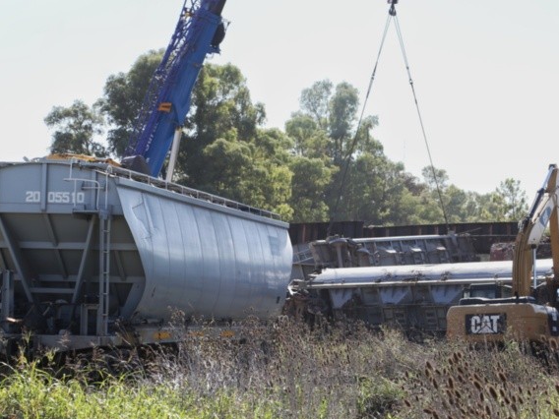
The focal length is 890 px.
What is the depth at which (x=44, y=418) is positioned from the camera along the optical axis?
9070mm

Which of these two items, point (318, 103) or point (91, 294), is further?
point (318, 103)

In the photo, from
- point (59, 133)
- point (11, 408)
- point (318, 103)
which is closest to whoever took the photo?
point (11, 408)

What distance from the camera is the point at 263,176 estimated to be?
40643mm

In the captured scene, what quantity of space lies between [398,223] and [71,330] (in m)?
57.7

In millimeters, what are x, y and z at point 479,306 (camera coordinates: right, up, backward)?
(3365, -1629, -14838)

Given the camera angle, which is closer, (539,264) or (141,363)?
(141,363)

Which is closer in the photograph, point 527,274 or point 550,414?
point 550,414

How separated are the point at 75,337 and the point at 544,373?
21.7ft

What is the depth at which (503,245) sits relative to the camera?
83.7ft

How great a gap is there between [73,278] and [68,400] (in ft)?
16.6

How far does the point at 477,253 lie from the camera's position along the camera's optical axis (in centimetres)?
2791

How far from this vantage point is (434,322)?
21.2 m

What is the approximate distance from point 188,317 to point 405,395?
18.8 ft

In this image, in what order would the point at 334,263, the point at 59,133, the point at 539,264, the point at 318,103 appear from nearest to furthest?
the point at 539,264 < the point at 334,263 < the point at 59,133 < the point at 318,103

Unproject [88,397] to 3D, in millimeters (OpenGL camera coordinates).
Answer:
(-2052, -2021, -9562)

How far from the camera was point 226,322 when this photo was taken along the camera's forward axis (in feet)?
55.0

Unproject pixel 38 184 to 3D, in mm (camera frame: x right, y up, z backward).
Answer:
(-3758, 392, -13932)

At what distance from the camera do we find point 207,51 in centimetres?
2293

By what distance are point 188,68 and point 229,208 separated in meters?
6.23

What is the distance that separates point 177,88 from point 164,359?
39.7 ft

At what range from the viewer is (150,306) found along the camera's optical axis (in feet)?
45.8

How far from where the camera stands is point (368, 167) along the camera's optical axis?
65.4m
